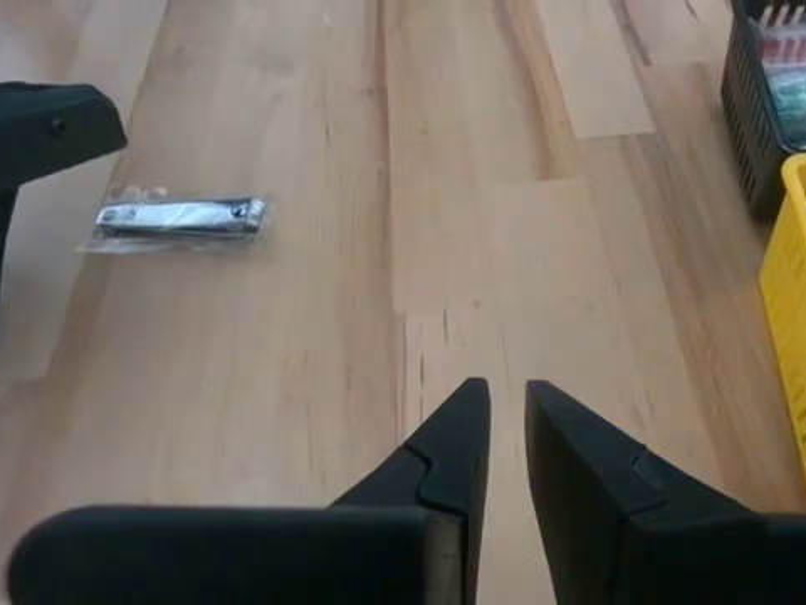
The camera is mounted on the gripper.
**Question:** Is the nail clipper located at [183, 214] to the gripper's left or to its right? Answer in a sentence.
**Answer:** I'd say left.

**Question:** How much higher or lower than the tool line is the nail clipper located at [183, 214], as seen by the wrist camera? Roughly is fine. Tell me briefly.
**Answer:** Approximately 1 centimetre up.

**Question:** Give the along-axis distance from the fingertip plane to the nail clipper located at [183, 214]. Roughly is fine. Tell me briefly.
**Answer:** About 14 centimetres.

